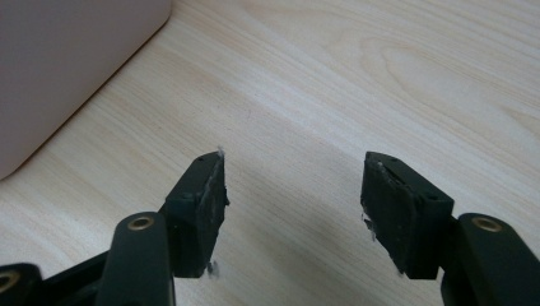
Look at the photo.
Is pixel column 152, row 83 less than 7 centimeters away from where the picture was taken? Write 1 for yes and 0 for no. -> 0
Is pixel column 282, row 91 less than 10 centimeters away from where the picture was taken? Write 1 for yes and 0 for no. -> 0
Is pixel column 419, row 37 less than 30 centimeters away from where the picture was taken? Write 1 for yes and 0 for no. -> 1
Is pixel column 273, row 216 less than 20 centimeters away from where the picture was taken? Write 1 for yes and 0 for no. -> 1
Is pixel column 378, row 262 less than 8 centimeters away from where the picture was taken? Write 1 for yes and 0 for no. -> 0
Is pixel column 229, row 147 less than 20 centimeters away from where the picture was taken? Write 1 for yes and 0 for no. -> 1
